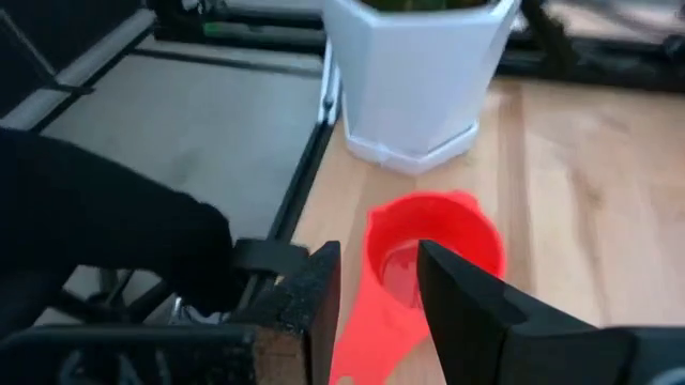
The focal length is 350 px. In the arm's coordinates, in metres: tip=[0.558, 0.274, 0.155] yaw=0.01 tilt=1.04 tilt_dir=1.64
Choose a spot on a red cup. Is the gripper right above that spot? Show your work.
Red cup: pixel (401, 273)
Where the gripper would land: (383, 340)
Offset right in the image ≈ 0.017 m
Offset up in the image ≈ 0.060 m
Image right, in the arm's axes = (cos(yaw), sin(yaw)) = (cos(0.01), sin(0.01)) = (1.000, 0.010)
Image up, in the arm's axes = (-sin(yaw), cos(yaw)) = (-0.010, 1.000)
Move = offset right × image right + offset up × image up = 0.017 × (1.000, 0.010) + 0.060 × (-0.010, 1.000) = (0.016, 0.060) m
Target = tip + move = (0.558, 0.274) + (0.016, 0.060) = (0.574, 0.334) m
Length of the move = √(0.016² + 0.060²) = 0.062 m
Lined up (within 0.02 m)? 0.062 ≥ 0.02, so no
